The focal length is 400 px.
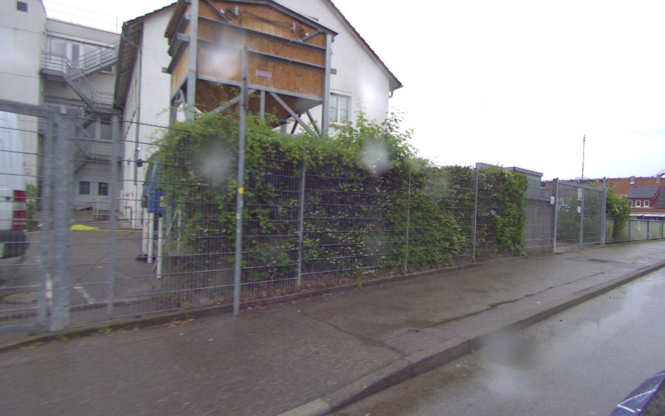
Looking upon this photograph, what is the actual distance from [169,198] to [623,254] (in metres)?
13.8

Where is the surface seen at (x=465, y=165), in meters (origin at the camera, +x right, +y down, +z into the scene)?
(2.93, -0.90, 9.00)

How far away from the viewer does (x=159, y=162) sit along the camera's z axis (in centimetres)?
501

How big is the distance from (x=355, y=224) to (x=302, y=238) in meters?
1.25

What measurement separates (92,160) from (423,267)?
5.93 m

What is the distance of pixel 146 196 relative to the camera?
423 centimetres

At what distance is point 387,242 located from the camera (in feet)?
23.6

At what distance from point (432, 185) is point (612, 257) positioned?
748cm

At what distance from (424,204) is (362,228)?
172 centimetres

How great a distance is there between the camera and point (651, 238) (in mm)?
21017

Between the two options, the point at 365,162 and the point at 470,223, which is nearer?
the point at 365,162

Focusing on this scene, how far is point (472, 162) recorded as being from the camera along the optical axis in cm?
1106

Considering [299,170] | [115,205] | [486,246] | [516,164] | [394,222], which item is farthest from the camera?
[516,164]

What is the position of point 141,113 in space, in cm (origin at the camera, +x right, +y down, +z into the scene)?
(-671, -320, 1366)

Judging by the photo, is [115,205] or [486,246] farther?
[486,246]

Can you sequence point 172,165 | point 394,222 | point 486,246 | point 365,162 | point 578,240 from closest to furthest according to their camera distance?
point 172,165 → point 365,162 → point 394,222 → point 486,246 → point 578,240

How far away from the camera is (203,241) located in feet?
16.5

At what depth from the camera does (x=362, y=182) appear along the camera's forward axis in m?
6.66

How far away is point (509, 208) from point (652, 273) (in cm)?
351

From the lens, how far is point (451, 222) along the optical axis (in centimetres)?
875

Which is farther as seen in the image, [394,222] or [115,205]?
[394,222]

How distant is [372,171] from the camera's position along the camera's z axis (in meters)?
6.91

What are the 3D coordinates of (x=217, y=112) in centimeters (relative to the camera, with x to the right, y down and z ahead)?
(-155, -123, 526)
